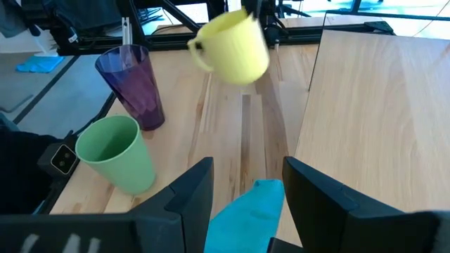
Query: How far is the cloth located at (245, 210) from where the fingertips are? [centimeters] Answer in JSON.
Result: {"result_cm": 22.9}
